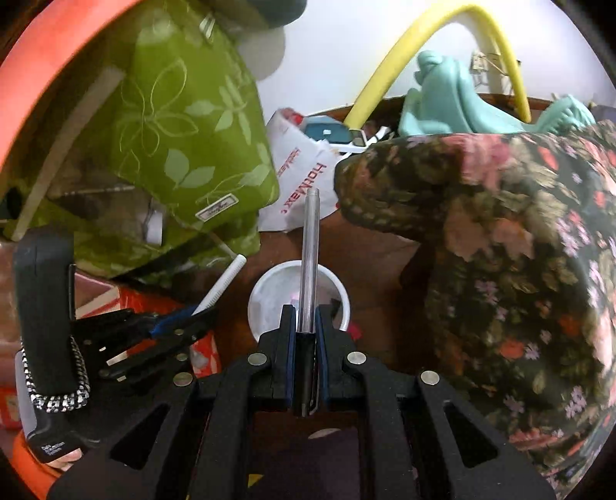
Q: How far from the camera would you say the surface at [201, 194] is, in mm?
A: around 261 millimeters
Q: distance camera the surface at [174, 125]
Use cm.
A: around 17.1 centimeters
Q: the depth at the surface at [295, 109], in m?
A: around 0.661 meters
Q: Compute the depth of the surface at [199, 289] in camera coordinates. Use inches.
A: around 27.5 inches
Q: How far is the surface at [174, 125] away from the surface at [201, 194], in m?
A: around 0.101 meters
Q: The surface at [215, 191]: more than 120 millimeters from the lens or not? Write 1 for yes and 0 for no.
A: 1
